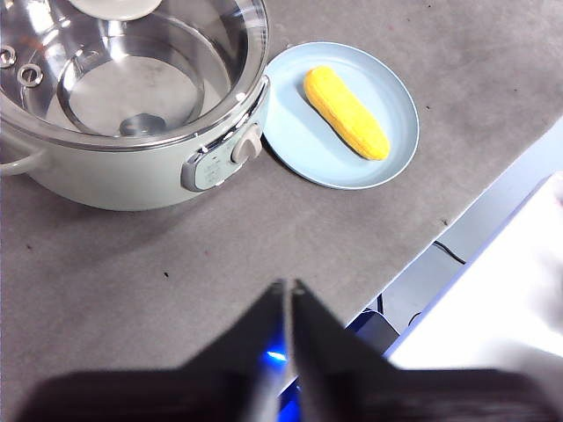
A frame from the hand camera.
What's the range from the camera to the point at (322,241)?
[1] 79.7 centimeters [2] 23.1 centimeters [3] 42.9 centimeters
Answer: [3]
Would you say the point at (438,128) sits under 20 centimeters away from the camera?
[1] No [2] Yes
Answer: [1]
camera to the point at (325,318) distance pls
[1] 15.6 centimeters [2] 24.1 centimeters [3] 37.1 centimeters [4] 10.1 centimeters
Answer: [4]
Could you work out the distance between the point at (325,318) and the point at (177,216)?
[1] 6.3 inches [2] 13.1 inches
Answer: [2]
